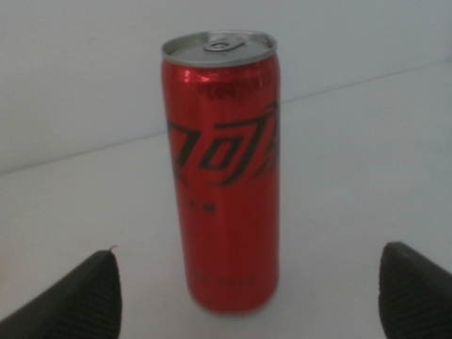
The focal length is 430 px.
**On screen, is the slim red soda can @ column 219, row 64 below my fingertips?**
no

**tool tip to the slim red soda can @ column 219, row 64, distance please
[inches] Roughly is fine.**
3

